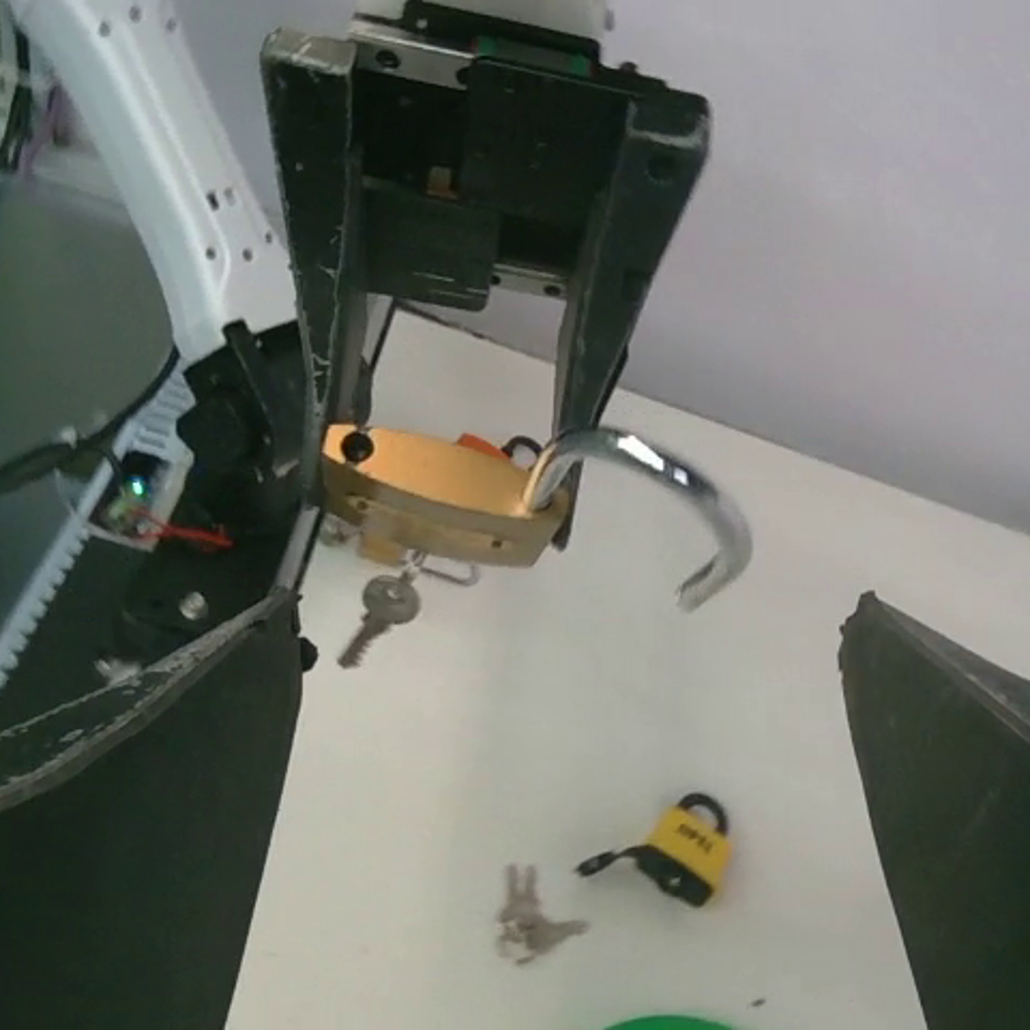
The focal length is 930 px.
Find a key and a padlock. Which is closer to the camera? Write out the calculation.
Key: at (391, 595), depth ≈ 57.6 cm
Padlock: at (681, 857), depth ≈ 51.1 cm
Compare the depths: 51.1 < 57.6
Closer to the camera: padlock
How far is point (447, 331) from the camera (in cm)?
76.4
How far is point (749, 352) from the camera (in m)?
0.850
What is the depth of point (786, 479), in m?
0.812
